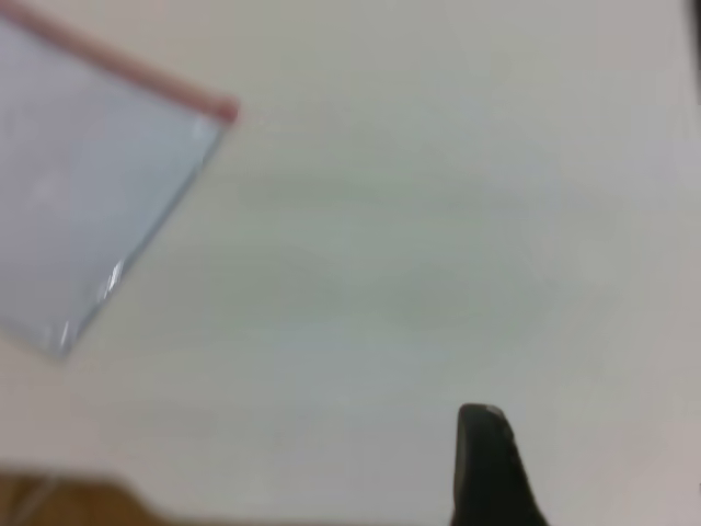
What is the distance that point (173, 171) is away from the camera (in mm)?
545

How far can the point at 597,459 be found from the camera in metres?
0.45

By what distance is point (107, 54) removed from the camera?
1.938ft

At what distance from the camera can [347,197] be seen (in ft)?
1.76

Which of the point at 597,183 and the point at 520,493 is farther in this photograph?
the point at 597,183

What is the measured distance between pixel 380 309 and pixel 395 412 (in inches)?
3.03

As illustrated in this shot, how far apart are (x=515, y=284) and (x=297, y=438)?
198 mm

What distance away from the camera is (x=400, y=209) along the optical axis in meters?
0.53

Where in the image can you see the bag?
(77, 208)

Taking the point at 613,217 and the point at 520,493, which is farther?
the point at 613,217

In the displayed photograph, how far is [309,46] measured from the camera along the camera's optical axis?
1.955 ft

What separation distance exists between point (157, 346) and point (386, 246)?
0.615 feet

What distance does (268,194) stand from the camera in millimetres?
538

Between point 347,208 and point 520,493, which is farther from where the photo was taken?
point 347,208

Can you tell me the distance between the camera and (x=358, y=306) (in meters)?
0.50

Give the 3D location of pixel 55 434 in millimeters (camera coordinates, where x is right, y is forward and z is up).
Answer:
(-199, 464, -115)

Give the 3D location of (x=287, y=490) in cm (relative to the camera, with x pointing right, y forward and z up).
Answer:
(-3.8, 44.9, -14.9)

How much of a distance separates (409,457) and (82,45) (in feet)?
1.47
